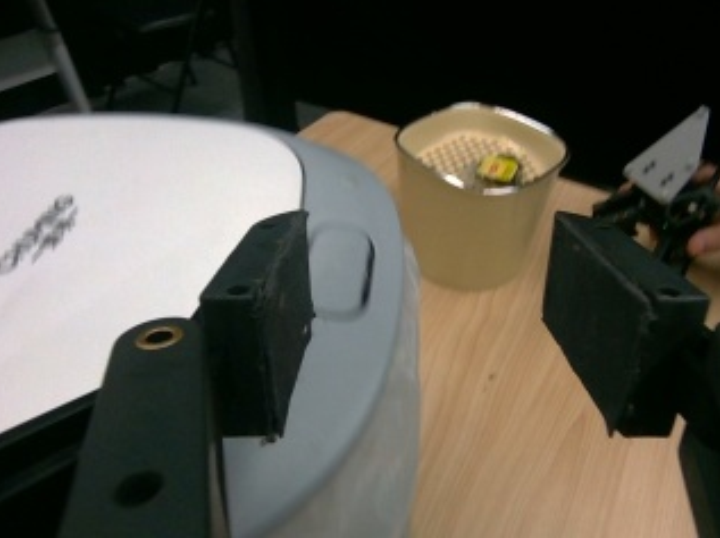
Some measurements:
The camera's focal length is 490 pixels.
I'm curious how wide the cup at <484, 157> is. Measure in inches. 5.5
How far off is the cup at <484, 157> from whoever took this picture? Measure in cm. 46.4
